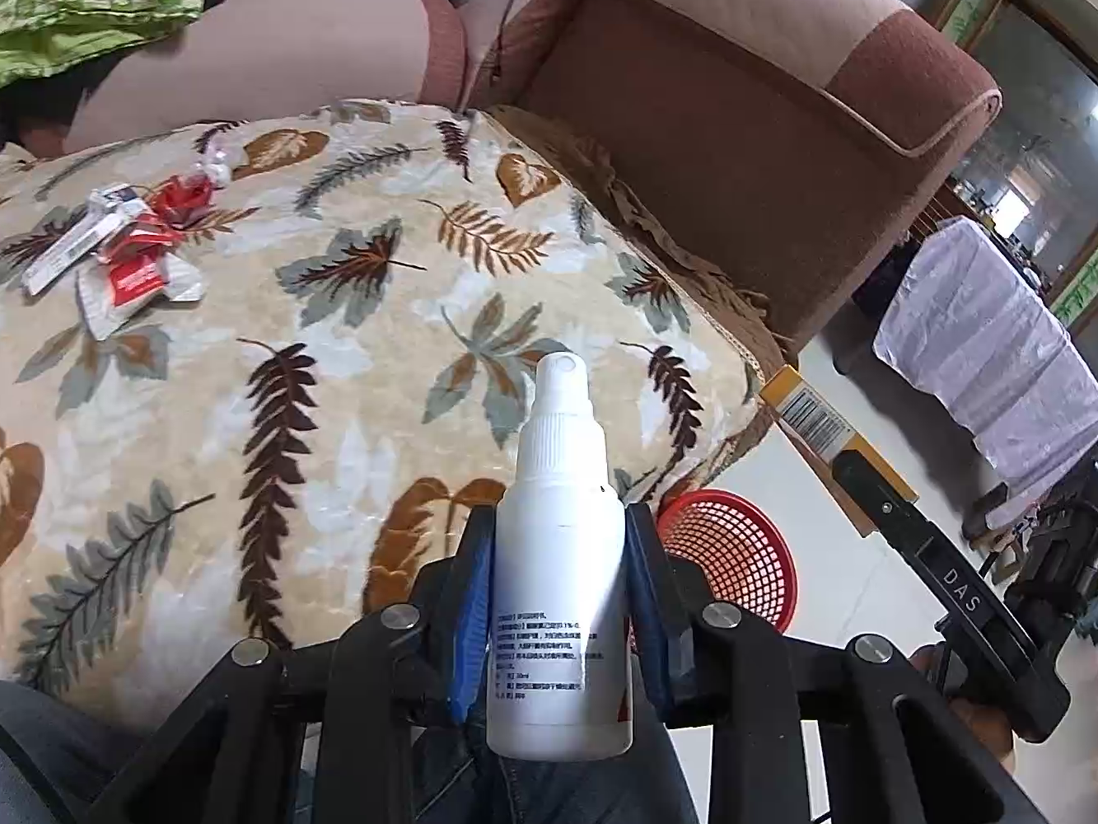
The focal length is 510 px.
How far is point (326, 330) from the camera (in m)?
0.39
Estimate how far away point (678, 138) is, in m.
0.72
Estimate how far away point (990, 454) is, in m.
1.29
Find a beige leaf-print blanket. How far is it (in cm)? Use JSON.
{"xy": [264, 455], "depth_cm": 29.8}
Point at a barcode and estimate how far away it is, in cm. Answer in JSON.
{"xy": [813, 421], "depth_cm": 24.7}
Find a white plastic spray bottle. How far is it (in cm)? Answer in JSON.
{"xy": [562, 681], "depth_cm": 8.4}
